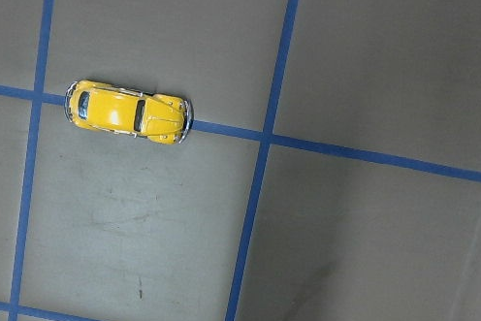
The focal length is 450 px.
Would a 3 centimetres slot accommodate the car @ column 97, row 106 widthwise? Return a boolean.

False

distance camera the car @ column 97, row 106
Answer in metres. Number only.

0.425

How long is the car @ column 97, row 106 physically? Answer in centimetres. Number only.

12.8

